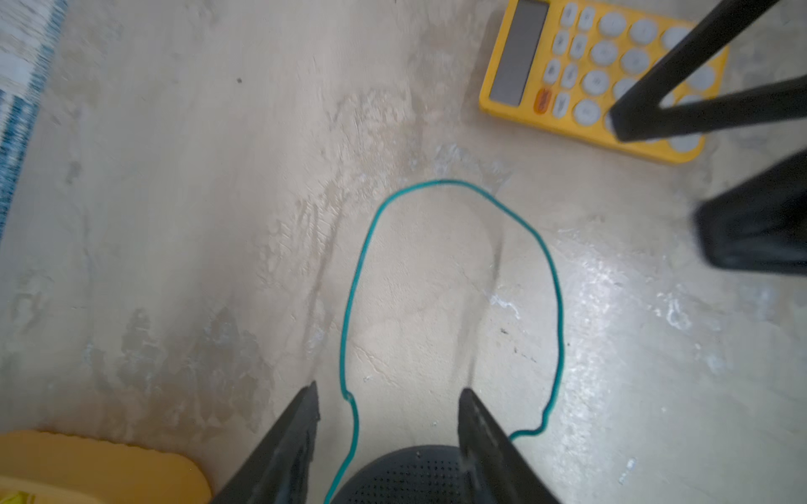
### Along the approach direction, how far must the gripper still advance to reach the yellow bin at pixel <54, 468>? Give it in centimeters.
approx. 4.3cm

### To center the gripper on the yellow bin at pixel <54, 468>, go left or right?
left

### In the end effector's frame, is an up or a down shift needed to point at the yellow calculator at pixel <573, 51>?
up

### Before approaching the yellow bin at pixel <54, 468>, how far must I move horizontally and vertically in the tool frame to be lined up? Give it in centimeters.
21.2cm left, then 11.5cm down

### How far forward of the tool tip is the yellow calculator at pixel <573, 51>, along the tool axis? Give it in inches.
approx. 6.2in

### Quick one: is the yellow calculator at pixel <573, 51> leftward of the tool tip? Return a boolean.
false

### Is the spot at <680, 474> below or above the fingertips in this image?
below

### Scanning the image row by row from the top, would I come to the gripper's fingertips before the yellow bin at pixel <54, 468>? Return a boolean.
true

